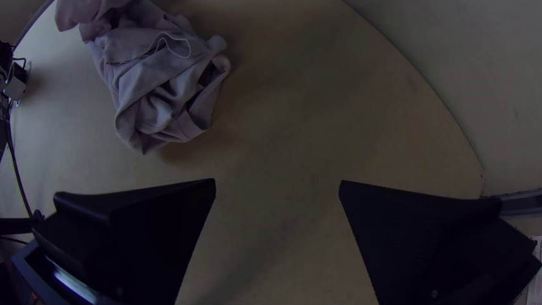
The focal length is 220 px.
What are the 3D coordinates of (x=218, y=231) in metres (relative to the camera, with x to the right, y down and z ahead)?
(-0.064, 0.099, 0.249)

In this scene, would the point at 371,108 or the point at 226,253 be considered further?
the point at 371,108

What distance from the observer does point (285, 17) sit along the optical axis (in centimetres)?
30.3

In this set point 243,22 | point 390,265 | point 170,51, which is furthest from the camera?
point 243,22

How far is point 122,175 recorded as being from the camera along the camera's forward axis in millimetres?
243

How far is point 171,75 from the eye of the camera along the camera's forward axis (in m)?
0.213

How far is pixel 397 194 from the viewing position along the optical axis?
0.069 meters

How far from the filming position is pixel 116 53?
0.205 meters

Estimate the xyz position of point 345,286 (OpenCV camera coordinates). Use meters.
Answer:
(0.103, 0.196, 0.255)

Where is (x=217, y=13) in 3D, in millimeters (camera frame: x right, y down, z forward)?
(-90, -223, 290)

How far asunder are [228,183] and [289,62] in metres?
0.187

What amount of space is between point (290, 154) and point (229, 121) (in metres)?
0.089

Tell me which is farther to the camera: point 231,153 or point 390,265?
point 231,153

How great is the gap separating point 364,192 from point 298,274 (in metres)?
0.221

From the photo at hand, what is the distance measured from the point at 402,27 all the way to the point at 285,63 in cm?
24.5

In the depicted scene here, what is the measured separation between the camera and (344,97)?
293mm

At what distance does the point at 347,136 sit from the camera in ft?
0.933

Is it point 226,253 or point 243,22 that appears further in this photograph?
point 243,22

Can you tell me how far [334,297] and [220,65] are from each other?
0.351 metres

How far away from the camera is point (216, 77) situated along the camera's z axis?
0.251 meters

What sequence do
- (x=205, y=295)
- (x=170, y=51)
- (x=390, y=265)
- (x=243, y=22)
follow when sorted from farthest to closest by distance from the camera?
(x=243, y=22) > (x=205, y=295) > (x=170, y=51) > (x=390, y=265)

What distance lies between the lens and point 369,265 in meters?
0.081

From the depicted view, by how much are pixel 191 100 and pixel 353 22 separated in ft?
1.010
